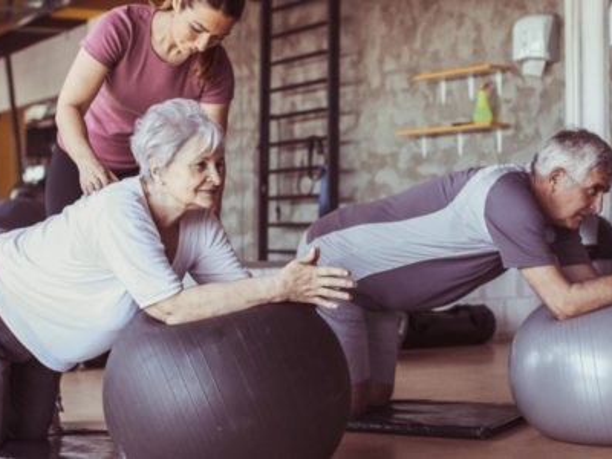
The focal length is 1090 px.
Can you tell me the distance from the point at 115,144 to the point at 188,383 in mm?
1025

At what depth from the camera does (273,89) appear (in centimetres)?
803

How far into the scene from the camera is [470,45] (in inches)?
265

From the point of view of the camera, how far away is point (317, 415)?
2243mm

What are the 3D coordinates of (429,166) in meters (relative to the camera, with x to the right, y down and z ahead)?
(0.79, -0.41, 6.97)

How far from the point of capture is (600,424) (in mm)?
2707

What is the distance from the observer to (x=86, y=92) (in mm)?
2804

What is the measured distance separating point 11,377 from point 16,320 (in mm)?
334

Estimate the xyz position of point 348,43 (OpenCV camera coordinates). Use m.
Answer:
(0.29, -1.30, 7.59)

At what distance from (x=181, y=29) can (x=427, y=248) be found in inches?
37.2

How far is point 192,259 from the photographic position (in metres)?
2.51

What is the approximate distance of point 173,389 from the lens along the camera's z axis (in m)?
2.18

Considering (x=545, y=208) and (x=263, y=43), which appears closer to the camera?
(x=545, y=208)

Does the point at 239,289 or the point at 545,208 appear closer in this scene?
the point at 239,289

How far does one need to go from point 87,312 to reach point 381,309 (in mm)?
1178

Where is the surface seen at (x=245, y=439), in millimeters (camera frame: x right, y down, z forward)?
(-120, 419, 2171)

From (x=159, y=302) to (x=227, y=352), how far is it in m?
0.19

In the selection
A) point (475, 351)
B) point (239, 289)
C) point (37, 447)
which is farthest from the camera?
point (475, 351)

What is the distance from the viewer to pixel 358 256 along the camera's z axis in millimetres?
3194

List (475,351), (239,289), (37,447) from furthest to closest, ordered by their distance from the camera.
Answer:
(475,351), (37,447), (239,289)

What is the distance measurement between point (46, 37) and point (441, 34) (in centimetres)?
341

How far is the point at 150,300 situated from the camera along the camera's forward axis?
2243 mm

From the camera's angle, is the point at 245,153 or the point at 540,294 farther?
the point at 245,153
